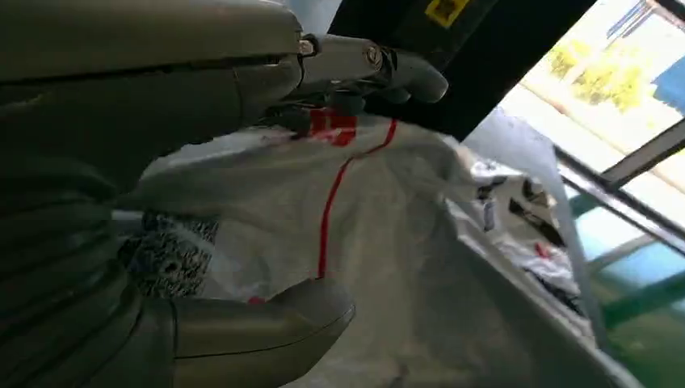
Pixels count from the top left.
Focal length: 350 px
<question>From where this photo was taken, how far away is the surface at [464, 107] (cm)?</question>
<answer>23.7</answer>
